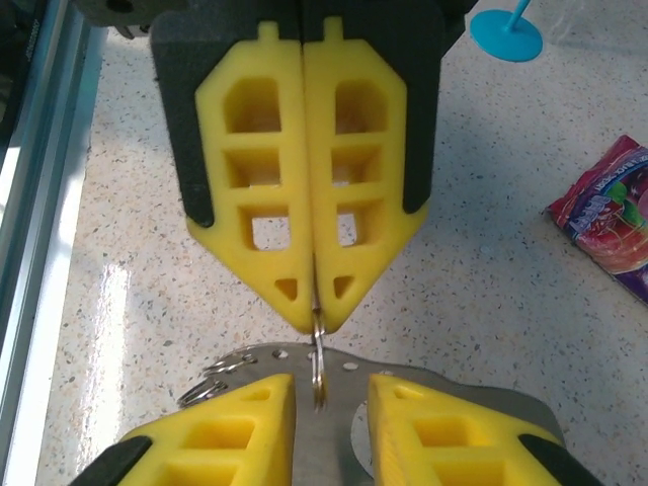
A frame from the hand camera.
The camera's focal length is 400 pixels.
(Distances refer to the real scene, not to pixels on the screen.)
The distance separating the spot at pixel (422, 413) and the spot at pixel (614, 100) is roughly 0.426 m.
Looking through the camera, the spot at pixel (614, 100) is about 0.369 m away.
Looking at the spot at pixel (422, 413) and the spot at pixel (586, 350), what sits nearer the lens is the spot at pixel (422, 413).
